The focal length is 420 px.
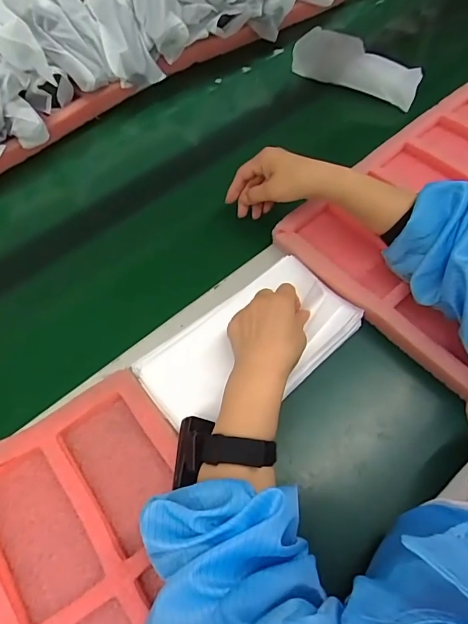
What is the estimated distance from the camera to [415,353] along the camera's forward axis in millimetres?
462

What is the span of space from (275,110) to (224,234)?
240 millimetres

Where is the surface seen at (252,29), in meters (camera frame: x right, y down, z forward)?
(0.035, -0.528, 0.789)

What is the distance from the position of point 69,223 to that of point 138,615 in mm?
481

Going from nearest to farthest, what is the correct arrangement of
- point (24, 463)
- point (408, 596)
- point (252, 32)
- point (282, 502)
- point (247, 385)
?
point (408, 596) < point (282, 502) < point (247, 385) < point (24, 463) < point (252, 32)

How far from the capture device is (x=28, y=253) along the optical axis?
23.34 inches

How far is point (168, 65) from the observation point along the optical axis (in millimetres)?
731

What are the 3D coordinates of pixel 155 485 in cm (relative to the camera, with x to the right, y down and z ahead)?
(-7.6, 16.8, 41.0)

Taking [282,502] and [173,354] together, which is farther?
[173,354]

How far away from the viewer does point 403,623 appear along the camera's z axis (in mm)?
195

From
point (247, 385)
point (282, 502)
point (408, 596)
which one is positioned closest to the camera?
point (408, 596)

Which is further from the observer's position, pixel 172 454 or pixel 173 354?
pixel 173 354

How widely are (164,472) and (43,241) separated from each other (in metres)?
0.375

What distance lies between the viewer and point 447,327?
462mm

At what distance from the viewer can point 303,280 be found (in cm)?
50.3

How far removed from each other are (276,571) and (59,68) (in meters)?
0.725

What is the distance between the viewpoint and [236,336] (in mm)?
420

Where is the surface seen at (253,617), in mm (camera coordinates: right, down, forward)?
(13, 199, 275)

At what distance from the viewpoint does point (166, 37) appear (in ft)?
2.245

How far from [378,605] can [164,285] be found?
21.73 inches

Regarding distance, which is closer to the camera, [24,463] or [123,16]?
[24,463]

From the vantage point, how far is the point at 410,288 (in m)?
0.476

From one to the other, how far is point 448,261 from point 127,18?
2.047 feet
